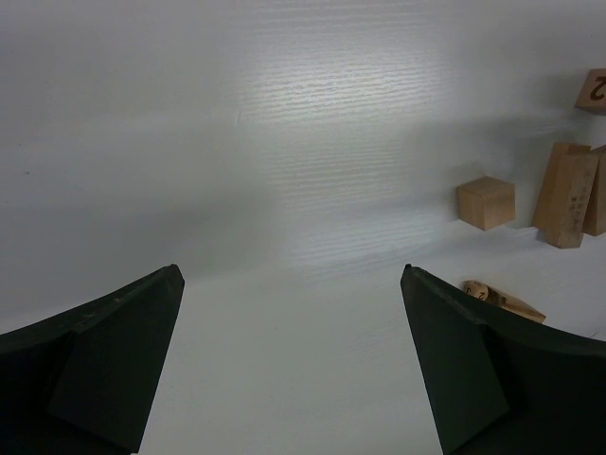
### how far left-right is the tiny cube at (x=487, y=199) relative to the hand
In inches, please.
right: 5.6

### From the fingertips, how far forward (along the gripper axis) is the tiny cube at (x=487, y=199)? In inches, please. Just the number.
4.3

